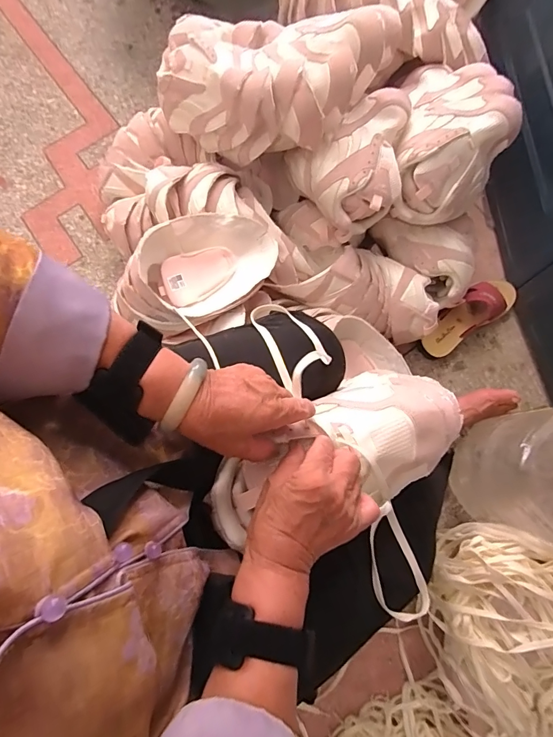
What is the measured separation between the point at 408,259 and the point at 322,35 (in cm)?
38.2

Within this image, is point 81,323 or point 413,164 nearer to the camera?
point 81,323

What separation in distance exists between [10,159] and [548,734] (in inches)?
59.21

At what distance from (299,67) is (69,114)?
0.689 metres

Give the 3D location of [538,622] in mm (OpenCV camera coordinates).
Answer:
(351, 341, 535)

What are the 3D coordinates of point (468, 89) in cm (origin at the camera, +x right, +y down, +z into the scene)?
(31.6, -45.9, 65.7)

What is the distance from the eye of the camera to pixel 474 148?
0.642 meters

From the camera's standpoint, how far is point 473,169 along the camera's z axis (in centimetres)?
65.3

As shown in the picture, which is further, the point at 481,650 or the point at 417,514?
the point at 481,650

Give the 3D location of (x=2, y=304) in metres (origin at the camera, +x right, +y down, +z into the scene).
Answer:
(-0.168, -0.039, 0.245)

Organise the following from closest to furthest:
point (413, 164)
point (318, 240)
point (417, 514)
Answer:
point (417, 514)
point (413, 164)
point (318, 240)

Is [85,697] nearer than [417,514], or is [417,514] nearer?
[85,697]

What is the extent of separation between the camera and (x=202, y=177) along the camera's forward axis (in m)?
0.696

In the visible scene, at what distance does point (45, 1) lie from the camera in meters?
1.037

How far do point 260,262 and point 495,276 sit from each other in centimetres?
54.2

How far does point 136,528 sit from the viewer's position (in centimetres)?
27.6

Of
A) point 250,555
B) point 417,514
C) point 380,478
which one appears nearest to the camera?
point 250,555

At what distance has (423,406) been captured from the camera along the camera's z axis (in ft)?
1.255

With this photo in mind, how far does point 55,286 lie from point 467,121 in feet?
2.238

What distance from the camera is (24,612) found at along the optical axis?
0.548 ft

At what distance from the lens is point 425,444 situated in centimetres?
37.8

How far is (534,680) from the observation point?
21.96 inches

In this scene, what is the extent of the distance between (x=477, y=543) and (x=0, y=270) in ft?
2.190
